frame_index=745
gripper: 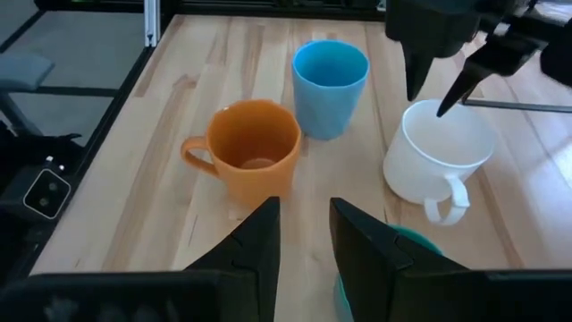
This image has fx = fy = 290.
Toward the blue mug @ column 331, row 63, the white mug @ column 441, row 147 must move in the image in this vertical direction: up.
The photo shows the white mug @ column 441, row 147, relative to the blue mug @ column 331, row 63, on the right.
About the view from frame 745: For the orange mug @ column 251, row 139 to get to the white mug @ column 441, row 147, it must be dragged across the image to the right.
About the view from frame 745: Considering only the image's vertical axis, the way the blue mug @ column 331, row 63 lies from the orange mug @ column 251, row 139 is up.
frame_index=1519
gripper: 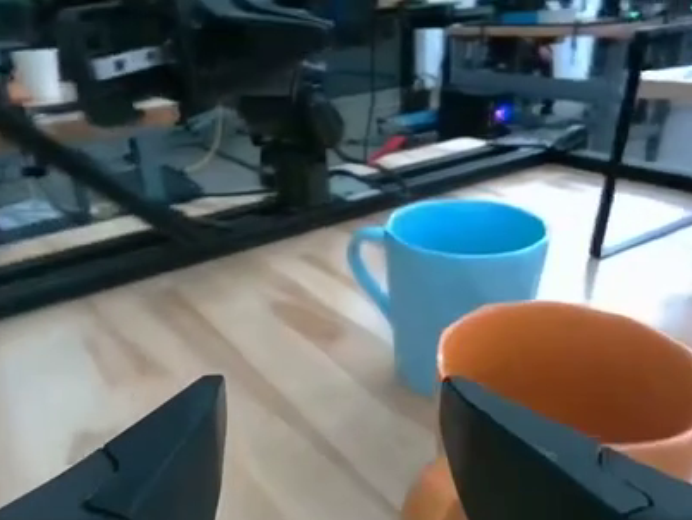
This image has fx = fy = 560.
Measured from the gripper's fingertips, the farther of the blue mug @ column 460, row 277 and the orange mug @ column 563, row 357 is the blue mug.
